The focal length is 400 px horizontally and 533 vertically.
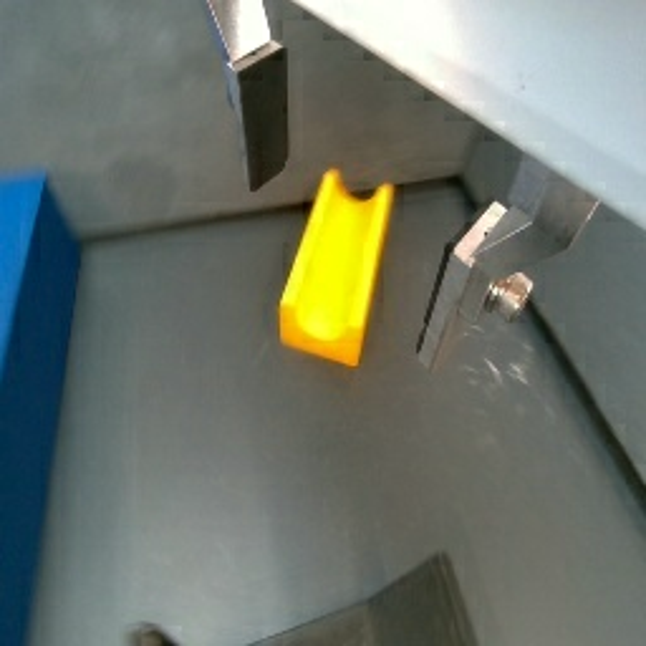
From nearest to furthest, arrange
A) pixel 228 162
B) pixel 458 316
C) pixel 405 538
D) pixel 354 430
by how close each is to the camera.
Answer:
pixel 458 316 < pixel 405 538 < pixel 354 430 < pixel 228 162

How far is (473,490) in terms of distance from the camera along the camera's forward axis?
0.203m

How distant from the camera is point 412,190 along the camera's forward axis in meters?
0.319

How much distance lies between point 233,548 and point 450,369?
0.472 ft

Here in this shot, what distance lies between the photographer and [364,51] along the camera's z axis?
28.9 cm

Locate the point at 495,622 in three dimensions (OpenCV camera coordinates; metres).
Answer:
(0.080, 0.099, 0.174)

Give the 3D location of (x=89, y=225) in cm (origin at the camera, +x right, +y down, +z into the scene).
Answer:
(-15.6, -5.2, 27.1)

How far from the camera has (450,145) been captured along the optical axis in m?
0.312

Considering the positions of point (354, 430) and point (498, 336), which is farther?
point (498, 336)

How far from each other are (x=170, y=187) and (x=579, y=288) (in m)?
0.271

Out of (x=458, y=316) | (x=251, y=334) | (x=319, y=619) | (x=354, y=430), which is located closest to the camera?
(x=458, y=316)

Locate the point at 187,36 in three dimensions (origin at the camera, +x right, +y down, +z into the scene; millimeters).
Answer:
(-87, -148, 267)

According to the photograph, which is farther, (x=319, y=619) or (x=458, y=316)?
(x=319, y=619)

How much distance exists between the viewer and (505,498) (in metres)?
0.202

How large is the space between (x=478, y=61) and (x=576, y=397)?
8.47 inches

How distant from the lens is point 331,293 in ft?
0.807

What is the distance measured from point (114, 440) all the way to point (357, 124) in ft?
0.746

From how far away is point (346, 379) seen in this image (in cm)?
23.3

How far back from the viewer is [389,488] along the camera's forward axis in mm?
203

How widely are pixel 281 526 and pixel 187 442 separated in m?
0.061

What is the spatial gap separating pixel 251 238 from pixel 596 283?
222 mm

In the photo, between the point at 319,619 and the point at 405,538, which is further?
the point at 405,538

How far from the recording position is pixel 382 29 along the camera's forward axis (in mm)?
81
